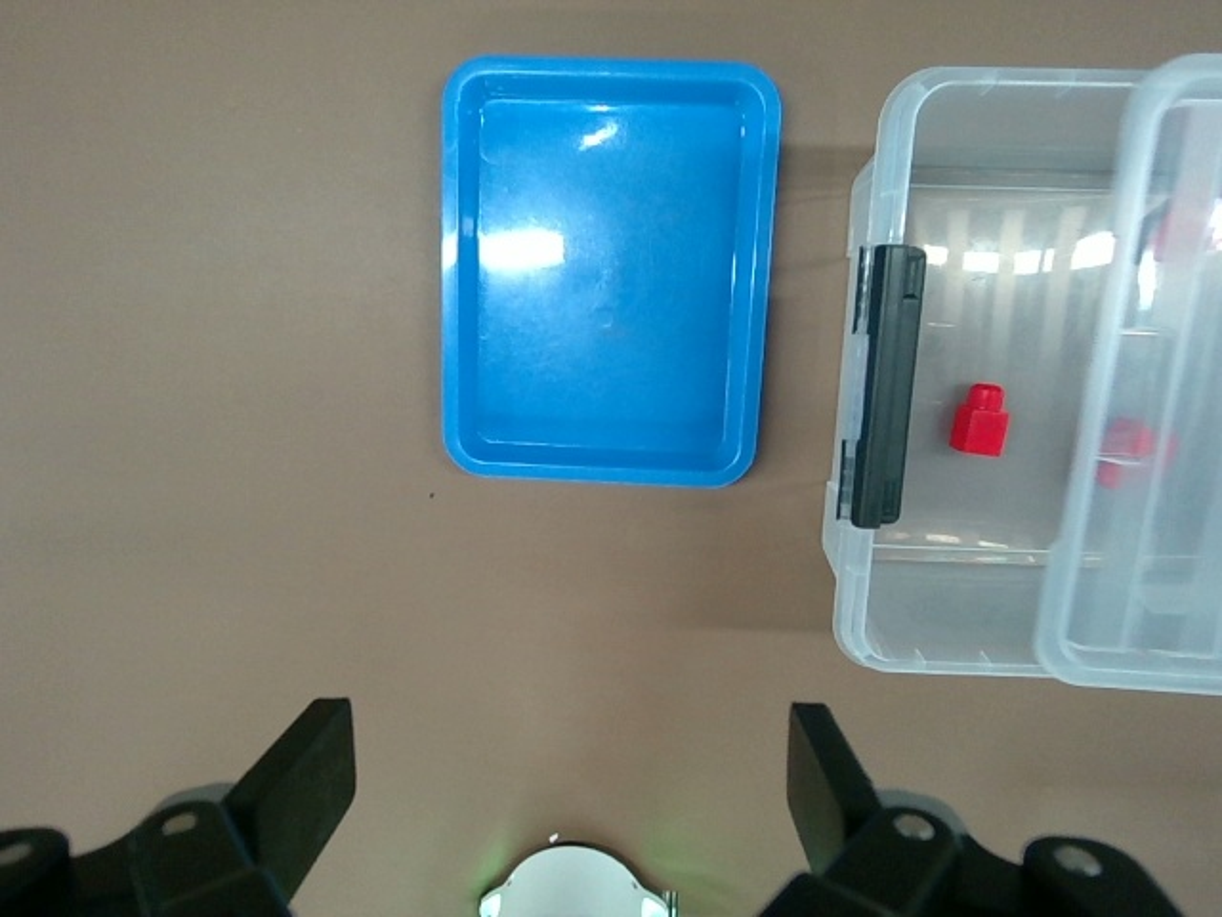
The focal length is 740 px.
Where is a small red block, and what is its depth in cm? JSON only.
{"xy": [982, 425], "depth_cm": 59.7}
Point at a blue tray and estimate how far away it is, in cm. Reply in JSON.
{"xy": [608, 186], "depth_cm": 60.4}
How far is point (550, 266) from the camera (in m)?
0.62
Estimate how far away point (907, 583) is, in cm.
63.6
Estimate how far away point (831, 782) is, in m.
0.12
